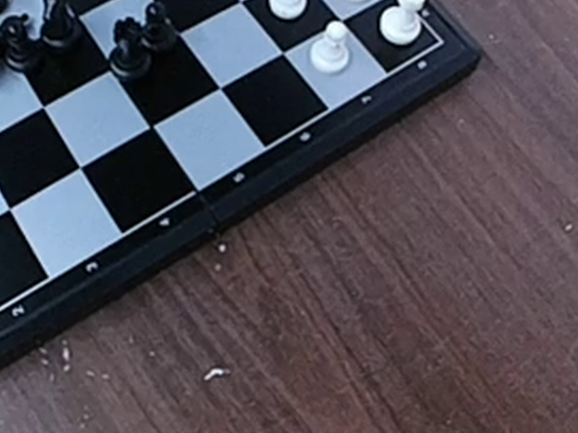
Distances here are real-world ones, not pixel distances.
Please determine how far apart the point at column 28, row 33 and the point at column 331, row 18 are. ~13.1 centimeters
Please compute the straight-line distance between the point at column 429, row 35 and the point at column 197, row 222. ~13.3 centimeters
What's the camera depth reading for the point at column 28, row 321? ~24.6 centimeters
